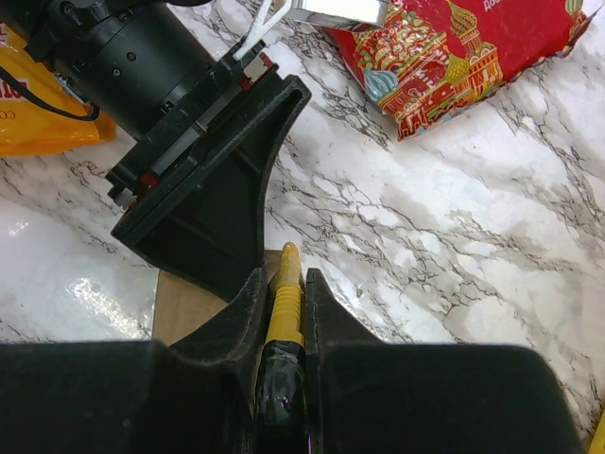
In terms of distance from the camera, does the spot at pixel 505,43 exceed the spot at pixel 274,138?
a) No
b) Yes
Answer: b)
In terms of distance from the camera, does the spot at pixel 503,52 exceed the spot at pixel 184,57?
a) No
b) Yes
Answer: b)
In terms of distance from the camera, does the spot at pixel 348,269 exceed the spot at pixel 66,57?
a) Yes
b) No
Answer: a)
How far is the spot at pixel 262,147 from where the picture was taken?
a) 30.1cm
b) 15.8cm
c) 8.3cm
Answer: b)
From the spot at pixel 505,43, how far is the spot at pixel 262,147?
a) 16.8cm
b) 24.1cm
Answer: b)
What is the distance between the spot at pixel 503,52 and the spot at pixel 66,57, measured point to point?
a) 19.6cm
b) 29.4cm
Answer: b)
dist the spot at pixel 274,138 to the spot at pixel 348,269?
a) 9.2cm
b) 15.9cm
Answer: b)
